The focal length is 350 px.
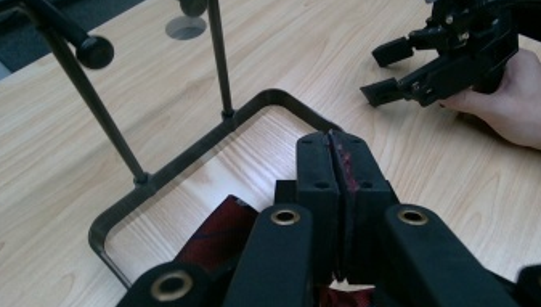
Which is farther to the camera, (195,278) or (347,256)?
(347,256)

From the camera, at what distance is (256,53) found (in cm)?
39.6

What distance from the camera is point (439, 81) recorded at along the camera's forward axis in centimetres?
27.7

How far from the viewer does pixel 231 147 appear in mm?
314

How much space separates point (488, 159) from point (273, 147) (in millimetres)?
200

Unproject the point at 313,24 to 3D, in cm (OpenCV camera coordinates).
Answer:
(5.4, -16.1, 42.6)

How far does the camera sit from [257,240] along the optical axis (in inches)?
2.61

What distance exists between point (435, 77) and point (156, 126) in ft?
0.842

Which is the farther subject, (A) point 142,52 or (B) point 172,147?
(A) point 142,52

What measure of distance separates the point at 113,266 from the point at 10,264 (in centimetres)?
9.1

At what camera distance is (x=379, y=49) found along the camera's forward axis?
36.4 cm

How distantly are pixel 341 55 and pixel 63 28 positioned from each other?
0.315m

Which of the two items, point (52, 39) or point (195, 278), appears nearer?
point (195, 278)

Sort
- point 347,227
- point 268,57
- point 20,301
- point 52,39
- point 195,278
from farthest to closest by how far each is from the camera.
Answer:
point 268,57
point 20,301
point 52,39
point 347,227
point 195,278

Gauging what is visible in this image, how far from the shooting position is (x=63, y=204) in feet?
0.977

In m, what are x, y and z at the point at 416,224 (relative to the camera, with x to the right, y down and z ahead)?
(0.029, 0.014, 0.068)

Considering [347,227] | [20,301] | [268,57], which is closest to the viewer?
[347,227]

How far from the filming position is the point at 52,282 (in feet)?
0.865

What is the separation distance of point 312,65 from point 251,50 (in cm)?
7.3

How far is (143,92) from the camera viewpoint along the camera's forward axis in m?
0.366

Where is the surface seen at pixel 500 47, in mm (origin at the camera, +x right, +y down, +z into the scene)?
(184, -85, 263)

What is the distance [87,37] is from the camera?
0.402 ft

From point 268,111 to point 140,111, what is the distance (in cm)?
12.8
